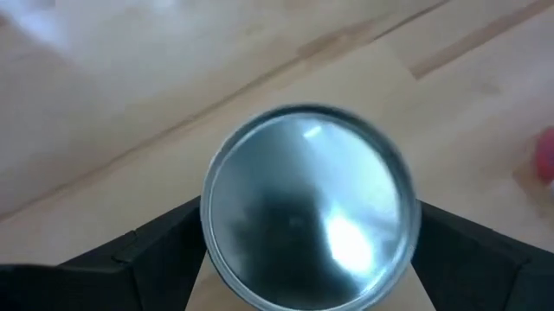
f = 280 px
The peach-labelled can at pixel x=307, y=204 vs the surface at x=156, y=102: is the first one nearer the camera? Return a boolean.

True

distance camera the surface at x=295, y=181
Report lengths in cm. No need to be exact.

9

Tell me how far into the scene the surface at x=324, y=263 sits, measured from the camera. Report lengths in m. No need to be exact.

0.09

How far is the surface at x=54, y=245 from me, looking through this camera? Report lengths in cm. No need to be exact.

18

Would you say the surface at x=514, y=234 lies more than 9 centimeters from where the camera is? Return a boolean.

True

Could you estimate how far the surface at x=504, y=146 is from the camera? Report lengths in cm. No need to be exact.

20

